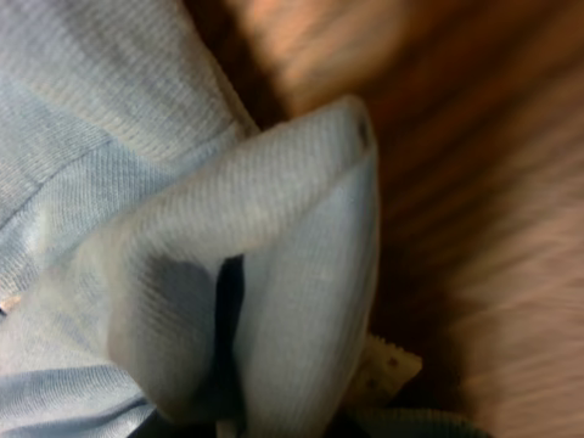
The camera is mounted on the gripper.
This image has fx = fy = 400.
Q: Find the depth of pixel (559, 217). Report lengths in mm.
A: 69 millimetres
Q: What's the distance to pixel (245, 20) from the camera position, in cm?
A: 7.0 centimetres
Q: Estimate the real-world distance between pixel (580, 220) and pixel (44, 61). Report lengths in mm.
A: 101 millimetres
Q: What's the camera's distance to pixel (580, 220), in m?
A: 0.069 metres
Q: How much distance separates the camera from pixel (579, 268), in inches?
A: 2.9 inches
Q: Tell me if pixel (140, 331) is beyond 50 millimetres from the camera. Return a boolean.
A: true
